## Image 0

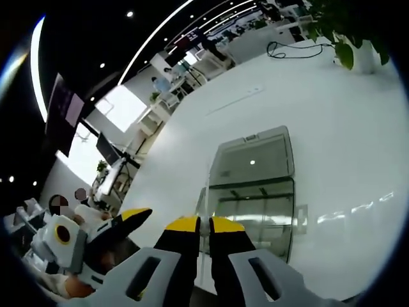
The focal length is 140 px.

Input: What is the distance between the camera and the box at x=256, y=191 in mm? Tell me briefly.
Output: Depth: 208 mm.
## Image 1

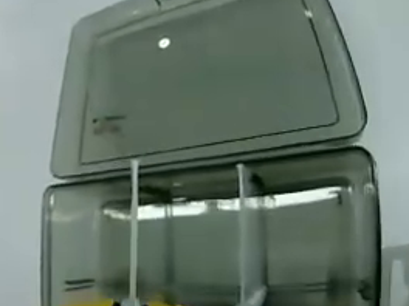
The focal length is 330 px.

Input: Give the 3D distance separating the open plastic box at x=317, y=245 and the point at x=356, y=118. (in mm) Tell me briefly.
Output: Around 66 mm, point to point.
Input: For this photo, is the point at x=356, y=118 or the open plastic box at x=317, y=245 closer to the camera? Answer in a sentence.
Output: The closer one is the point at x=356, y=118.
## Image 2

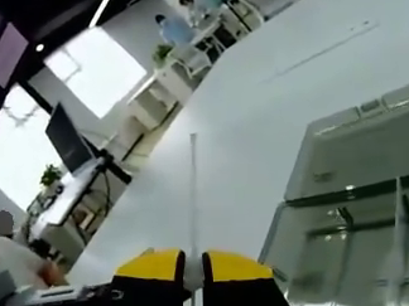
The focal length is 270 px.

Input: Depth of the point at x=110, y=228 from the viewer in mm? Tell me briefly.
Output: About 640 mm.
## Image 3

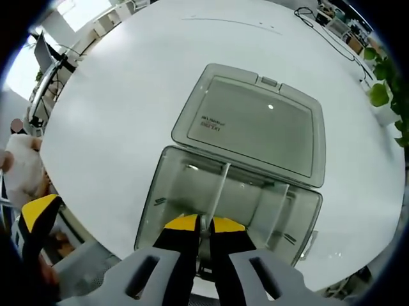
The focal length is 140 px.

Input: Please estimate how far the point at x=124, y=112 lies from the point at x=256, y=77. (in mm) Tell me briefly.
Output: Around 198 mm.
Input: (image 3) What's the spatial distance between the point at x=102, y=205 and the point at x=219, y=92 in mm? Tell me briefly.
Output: 232 mm or so.
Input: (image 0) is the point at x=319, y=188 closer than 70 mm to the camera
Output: Nope.
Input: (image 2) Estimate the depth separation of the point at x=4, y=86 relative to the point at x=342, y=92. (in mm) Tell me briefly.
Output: By about 366 mm.
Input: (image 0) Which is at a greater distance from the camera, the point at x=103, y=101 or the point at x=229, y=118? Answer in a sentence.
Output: I'd go with the point at x=103, y=101.
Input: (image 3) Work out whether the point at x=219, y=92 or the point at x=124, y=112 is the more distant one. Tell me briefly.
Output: the point at x=124, y=112
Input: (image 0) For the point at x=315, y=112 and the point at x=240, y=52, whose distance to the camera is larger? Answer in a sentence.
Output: I'd go with the point at x=240, y=52.
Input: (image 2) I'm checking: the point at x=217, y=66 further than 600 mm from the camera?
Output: Yep.
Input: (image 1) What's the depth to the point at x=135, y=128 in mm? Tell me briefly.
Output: Roughly 171 mm.
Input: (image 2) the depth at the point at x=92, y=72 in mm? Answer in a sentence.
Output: Its depth is about 4859 mm.
